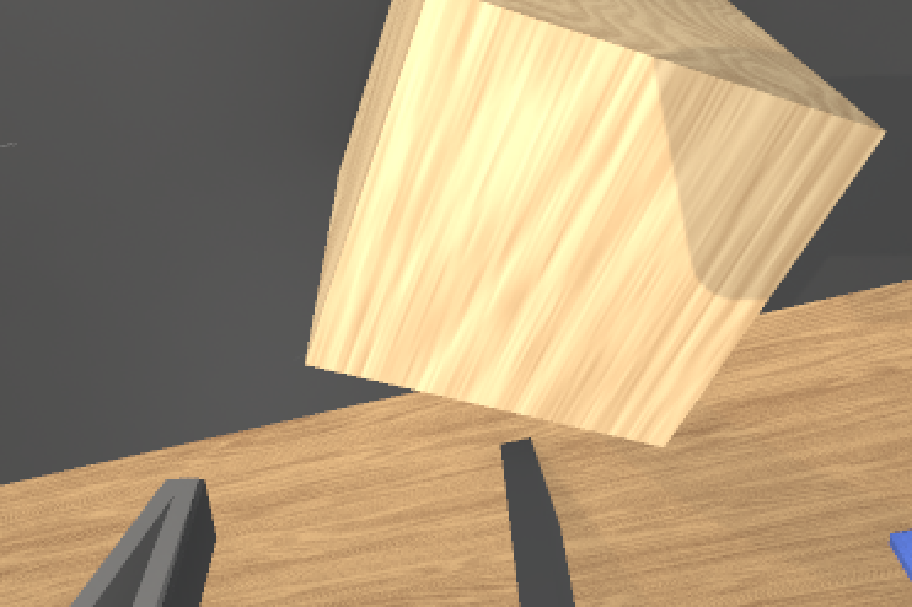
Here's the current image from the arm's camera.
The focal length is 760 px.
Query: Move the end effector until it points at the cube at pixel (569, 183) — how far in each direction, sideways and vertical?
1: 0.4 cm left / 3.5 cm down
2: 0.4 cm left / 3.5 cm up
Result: 2: 0.4 cm left / 3.5 cm up
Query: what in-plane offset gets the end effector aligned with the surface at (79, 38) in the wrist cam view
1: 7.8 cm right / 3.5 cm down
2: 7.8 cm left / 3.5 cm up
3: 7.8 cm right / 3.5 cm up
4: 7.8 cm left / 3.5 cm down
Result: 2: 7.8 cm left / 3.5 cm up
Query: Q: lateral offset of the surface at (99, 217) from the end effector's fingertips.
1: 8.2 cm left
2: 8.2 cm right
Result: 1: 8.2 cm left
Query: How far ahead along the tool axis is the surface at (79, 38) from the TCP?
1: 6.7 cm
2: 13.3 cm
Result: 1: 6.7 cm
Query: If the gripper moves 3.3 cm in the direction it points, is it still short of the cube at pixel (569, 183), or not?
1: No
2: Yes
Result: 1: No
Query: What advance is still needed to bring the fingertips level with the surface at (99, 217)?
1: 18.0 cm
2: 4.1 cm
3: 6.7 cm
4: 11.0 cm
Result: 3: 6.7 cm
